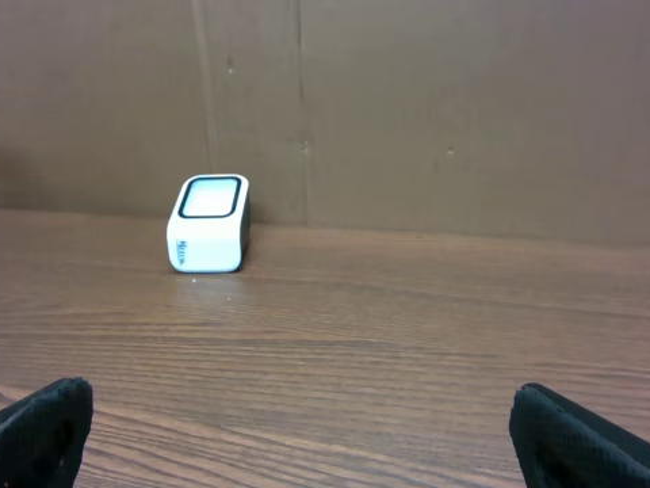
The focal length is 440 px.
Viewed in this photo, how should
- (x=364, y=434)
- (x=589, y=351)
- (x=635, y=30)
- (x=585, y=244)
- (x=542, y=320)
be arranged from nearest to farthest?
(x=364, y=434)
(x=589, y=351)
(x=542, y=320)
(x=635, y=30)
(x=585, y=244)

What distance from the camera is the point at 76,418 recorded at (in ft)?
0.29

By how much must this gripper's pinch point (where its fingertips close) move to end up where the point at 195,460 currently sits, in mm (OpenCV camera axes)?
(-83, 113, 199)

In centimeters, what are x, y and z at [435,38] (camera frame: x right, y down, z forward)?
(12.9, -24.1, 51.9)

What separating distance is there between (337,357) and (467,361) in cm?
11.1

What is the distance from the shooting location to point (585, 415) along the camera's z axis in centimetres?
7.7

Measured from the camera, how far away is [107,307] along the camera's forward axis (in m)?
0.47

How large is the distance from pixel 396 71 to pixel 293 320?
330mm

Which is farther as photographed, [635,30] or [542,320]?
[635,30]

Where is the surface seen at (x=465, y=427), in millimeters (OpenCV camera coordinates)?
(100, 131, 318)

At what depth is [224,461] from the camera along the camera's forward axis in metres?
0.29

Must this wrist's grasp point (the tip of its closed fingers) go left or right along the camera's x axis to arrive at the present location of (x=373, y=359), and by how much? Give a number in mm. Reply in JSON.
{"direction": "right", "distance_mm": 46}

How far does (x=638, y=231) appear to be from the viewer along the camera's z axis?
1.854ft

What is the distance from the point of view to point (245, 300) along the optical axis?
1.566 feet

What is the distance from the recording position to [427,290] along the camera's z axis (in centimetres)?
48.8

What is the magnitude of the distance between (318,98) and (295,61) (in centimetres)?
5.4

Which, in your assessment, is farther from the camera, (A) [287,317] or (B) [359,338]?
(A) [287,317]

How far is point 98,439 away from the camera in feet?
1.01

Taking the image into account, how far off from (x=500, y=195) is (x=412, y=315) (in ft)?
0.78

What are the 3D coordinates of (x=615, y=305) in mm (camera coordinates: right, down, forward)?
(293, 62, 455)

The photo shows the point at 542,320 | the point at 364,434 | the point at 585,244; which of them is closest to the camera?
the point at 364,434

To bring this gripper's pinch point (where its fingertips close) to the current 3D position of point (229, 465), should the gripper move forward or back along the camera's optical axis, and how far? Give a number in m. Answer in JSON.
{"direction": "forward", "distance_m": 0.196}

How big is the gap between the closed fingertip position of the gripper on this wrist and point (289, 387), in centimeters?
27.5

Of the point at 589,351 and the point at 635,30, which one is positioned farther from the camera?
the point at 635,30

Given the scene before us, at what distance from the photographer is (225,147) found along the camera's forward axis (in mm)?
635

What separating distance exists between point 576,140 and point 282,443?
0.48 m

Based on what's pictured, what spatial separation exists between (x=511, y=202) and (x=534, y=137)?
8.6 cm
